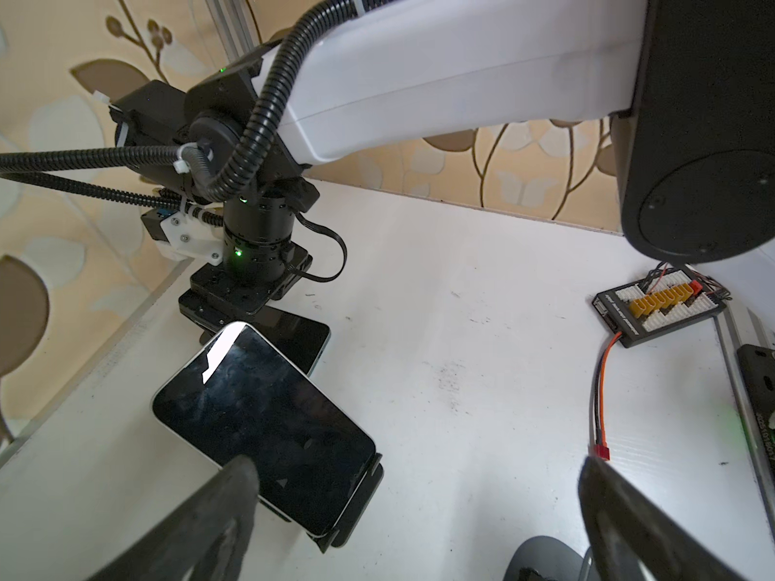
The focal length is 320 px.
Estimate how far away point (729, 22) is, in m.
0.09
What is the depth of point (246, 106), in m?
0.17
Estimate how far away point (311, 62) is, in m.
0.15
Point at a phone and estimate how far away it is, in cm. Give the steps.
Position in the image: (240, 402)
Edges: (190, 361), (354, 491)
Span in pixels = √((354 - 190)² + (491 - 361)²) = 209 px
True span ≈ 14.3 cm
Distance = focal length × true span / span in pixels = 320 × 14.3 / 209 = 21.9 cm
